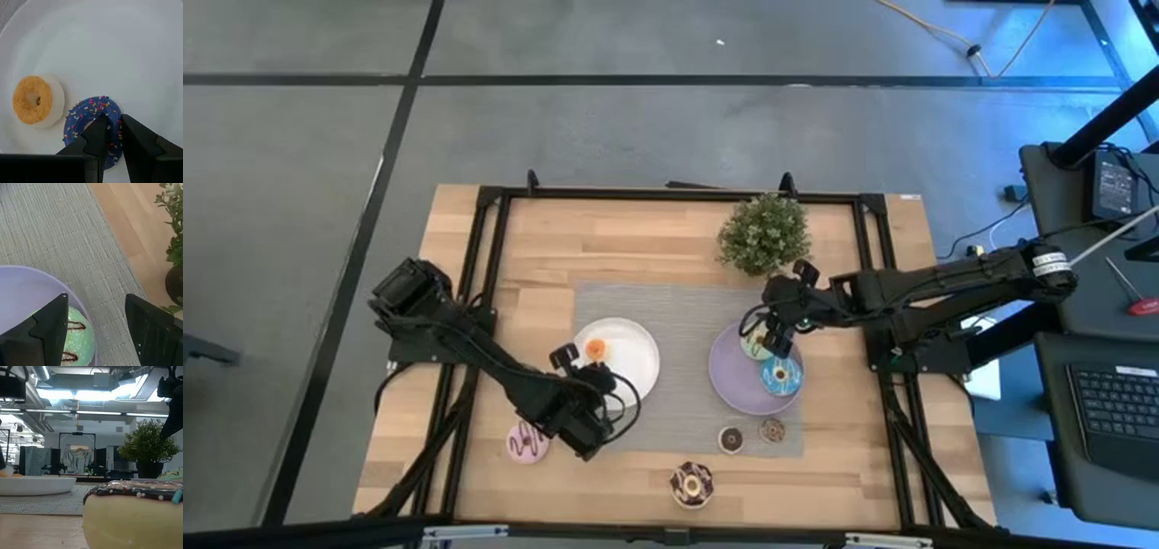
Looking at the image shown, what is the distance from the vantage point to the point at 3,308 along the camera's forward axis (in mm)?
215

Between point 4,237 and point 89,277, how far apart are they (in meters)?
0.134

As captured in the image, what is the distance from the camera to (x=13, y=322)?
0.213 metres

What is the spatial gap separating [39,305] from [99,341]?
0.287ft

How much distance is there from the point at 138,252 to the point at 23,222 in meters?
0.176

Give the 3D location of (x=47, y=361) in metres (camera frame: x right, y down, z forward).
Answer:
(-0.018, 0.035, 0.072)

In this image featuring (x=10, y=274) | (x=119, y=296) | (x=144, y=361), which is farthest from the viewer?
(x=119, y=296)

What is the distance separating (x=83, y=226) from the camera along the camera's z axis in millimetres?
276

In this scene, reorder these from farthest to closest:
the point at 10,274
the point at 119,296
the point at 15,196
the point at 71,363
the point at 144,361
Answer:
the point at 15,196, the point at 119,296, the point at 10,274, the point at 71,363, the point at 144,361

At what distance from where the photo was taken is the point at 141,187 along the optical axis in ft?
1.048

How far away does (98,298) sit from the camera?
0.244 meters

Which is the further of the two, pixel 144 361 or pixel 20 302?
pixel 20 302

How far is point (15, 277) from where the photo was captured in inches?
8.69

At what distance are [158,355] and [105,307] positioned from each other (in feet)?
0.561

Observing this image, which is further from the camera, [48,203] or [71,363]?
[48,203]

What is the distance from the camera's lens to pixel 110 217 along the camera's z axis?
28.9 cm

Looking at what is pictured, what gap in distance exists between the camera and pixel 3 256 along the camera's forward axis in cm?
24.1

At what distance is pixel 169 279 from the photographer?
25.4 cm

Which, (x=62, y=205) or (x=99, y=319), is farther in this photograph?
(x=62, y=205)

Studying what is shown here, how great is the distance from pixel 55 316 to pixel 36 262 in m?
0.179

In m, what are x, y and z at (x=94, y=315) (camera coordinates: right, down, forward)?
(0.003, 0.053, 0.236)

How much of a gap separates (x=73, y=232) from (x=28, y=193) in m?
0.097

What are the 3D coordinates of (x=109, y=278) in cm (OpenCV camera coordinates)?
(2.4, 0.5, 25.5)
